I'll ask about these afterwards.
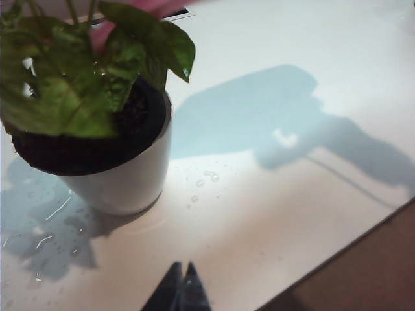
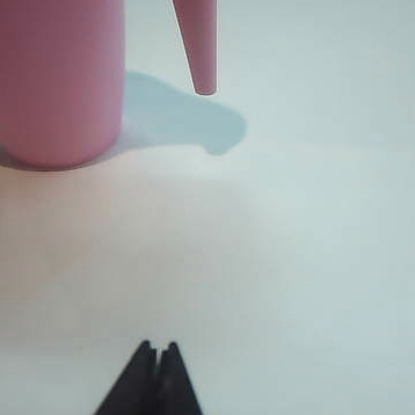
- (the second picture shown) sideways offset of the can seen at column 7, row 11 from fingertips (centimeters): left by 9.1
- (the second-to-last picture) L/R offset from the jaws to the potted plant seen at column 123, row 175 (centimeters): left by 7.0
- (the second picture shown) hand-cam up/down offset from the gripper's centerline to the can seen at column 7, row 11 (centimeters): up by 1.0
